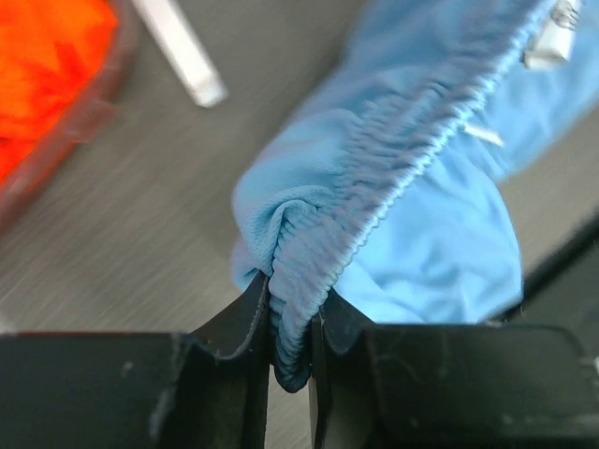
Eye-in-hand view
(1) Please tell me the depth of the spot at pixel <474, 207> as seen from the camera. Measure in centimetres. Tell me briefly.
Solution: About 37.4cm.
(2) Estimate the distance that separates the spot at pixel <77, 116> and the spot at pixel <74, 105>. Measure in centimetres. Tell me briefly.
Solution: Around 0.8cm.
(3) Between the spot at pixel <74, 105> and the spot at pixel <400, 244>, which is further from where the shot was taken? Answer in a sentence.
Solution: The spot at pixel <400, 244> lies farther out.
(4) How far does the spot at pixel <20, 263> sit from the spot at pixel <296, 237>, in centimetres? Tell me briefly.
Solution: approx 38.1cm
